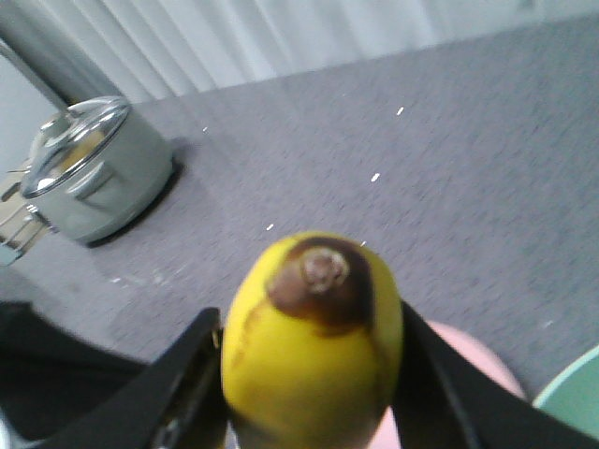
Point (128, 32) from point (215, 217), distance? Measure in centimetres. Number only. 67.1
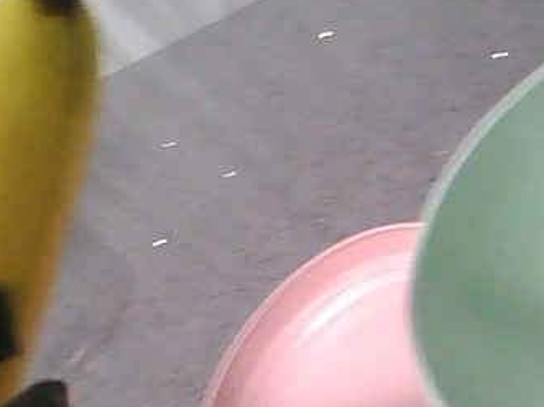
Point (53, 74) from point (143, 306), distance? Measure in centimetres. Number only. 46.2
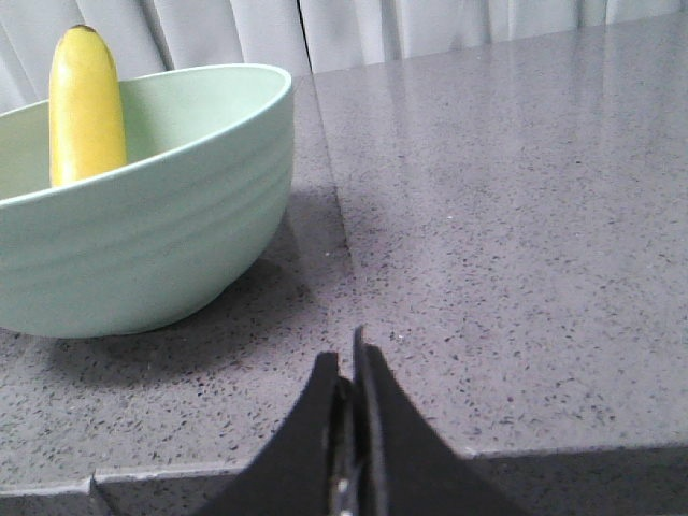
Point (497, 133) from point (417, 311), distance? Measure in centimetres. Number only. 22.9
